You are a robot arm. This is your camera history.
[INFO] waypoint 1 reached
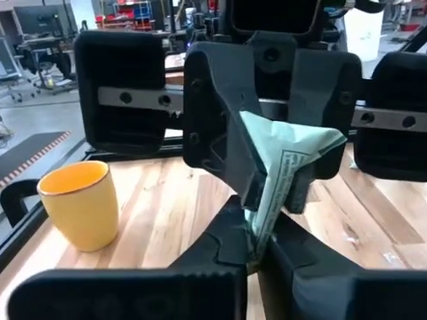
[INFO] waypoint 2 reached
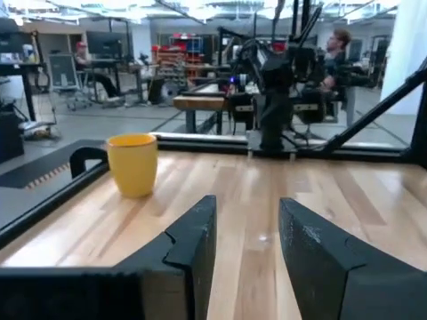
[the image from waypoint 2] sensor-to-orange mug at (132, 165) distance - 0.494 m
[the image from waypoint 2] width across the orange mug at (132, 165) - 0.081 m
